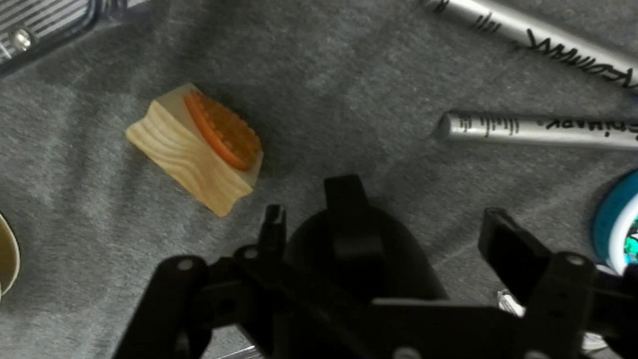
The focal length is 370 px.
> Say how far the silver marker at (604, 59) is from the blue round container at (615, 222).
approx. 9.4 cm
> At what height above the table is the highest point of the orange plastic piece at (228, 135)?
approx. 4.5 cm
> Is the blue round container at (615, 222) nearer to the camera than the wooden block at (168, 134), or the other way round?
the wooden block
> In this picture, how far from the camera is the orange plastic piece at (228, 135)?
approx. 15.9 cm
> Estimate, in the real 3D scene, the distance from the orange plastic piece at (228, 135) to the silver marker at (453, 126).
approx. 11.2 cm
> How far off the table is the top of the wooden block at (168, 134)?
approx. 4.9 cm
